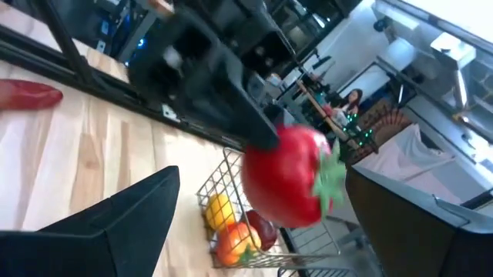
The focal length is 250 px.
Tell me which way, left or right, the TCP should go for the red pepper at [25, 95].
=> left
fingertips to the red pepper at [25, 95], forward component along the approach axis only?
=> 27 centimetres
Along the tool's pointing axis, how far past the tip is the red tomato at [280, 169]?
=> 4 centimetres
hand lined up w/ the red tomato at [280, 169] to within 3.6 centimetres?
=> yes
